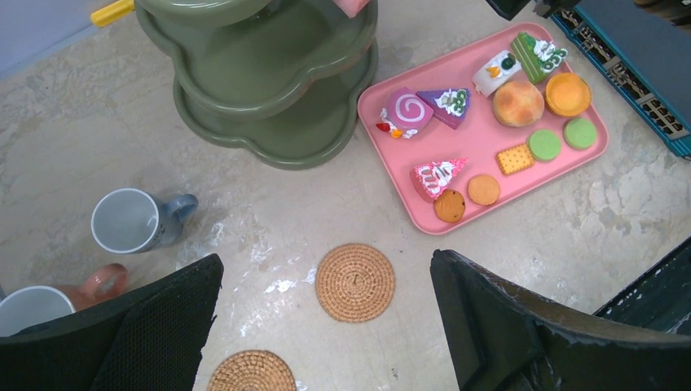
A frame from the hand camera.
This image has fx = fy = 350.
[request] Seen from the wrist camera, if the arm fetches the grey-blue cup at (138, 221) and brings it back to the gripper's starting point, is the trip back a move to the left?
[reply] no
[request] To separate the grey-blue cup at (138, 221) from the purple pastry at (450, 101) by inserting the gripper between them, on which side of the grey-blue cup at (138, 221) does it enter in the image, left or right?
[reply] right
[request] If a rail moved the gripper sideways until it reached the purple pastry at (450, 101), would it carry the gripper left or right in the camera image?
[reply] right
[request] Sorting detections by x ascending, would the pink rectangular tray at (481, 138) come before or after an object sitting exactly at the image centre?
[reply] after
